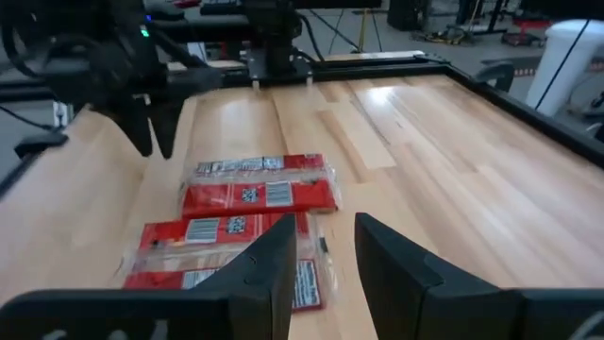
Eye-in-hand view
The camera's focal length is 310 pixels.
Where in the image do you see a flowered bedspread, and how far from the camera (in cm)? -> There isn't a flowered bedspread in this view.
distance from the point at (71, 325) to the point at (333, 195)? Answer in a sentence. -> A string stretched from the point at (71, 325) to the point at (333, 195) would measure 30.4 cm.
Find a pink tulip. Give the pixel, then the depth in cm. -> I don't see the pink tulip anywhere in the frame.
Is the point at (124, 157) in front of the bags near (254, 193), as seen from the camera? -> No
